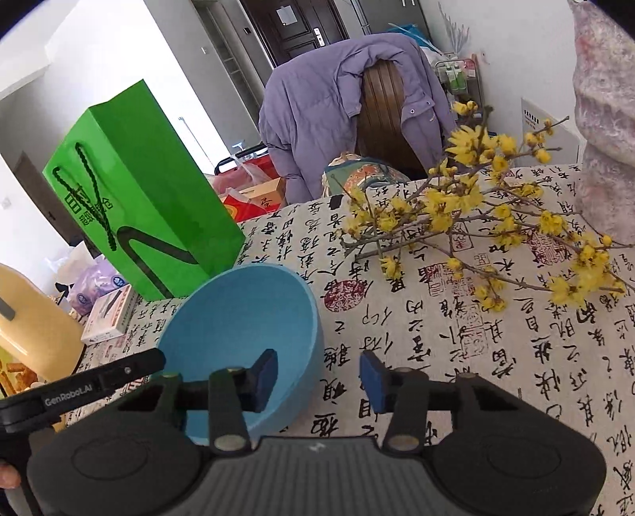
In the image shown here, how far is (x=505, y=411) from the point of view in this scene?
6.1 centimetres

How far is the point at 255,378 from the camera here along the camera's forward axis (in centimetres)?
9.7

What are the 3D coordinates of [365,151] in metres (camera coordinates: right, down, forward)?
(0.139, -0.403, 0.806)

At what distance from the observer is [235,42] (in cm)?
258.8

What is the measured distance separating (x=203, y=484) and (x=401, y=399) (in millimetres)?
55

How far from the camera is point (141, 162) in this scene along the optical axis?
24.2 cm

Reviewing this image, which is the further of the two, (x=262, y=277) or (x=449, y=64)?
(x=449, y=64)

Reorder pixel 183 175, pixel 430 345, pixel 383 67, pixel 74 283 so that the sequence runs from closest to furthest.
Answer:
1. pixel 430 345
2. pixel 183 175
3. pixel 74 283
4. pixel 383 67

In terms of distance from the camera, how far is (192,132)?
2.17 m

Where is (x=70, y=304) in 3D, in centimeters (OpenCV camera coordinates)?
(-52.4, 3.8, 45.8)

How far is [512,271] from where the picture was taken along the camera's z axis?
0.22 m

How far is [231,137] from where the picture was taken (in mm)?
2407

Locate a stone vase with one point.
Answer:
[603, 131]

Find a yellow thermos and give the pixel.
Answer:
(32, 326)

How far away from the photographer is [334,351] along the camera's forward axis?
0.794ft

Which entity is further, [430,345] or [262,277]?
[262,277]

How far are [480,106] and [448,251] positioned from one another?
1628 mm

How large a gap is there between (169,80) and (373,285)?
2604mm

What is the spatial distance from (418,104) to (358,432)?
2.525ft
